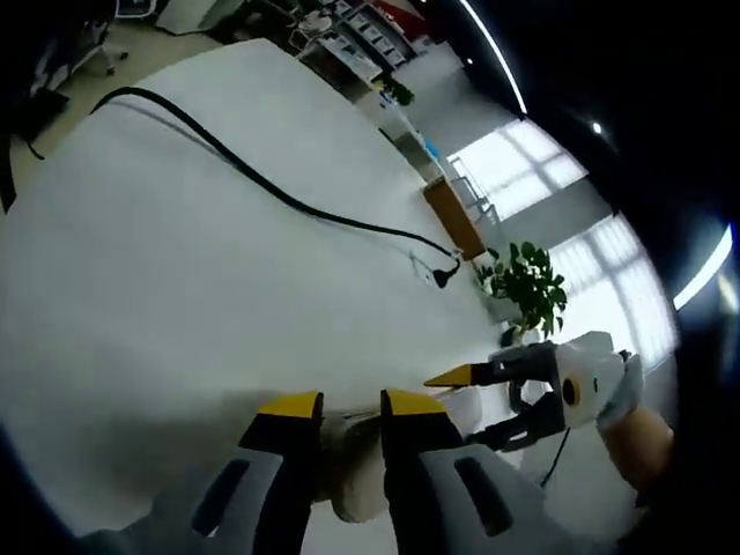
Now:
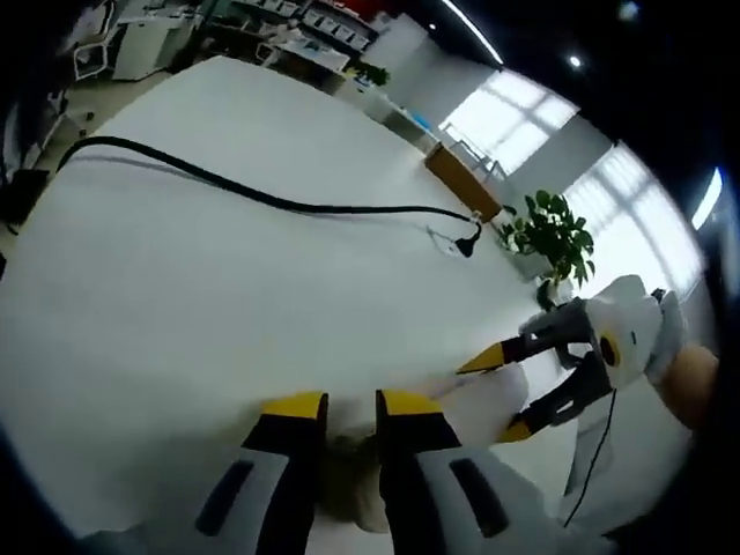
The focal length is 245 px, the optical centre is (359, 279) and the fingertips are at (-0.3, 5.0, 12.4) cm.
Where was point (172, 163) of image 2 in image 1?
[201, 133]
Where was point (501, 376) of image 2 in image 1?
[462, 398]
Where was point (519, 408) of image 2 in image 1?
[473, 430]
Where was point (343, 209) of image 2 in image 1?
[341, 220]
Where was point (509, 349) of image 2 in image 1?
[477, 373]
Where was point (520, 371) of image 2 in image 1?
[478, 399]
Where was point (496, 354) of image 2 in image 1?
[465, 374]
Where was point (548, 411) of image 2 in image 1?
[502, 436]
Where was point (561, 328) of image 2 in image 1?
[528, 364]
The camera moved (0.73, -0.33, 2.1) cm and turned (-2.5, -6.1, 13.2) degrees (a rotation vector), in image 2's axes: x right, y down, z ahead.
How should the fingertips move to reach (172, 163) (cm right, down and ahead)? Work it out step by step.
In image 1: (201, 133)
Lens distortion: too large to triangulate
Depth ~ 13.0 cm
Right of the camera ~ -14.2 cm
Down from the camera ~ -8.8 cm
From the fingertips = (right, down, depth) - fingertips = (-14.2, -8.8, 13.0) - (-0.3, 5.0, 12.4) = (-13.9, -13.8, 0.6) cm
Would the fingertips close on that exact spot? no
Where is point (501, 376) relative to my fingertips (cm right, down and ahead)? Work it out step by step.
In image 1: (462, 398)
Lens distortion: too large to triangulate
Depth ~ 19.8 cm
Right of the camera ~ 14.0 cm
Down from the camera ~ 9.6 cm
From the fingertips = (right, down, depth) - fingertips = (14.0, 9.6, 19.8) - (-0.3, 5.0, 12.4) = (14.3, 4.6, 7.4) cm
Would the fingertips close on that exact spot? no
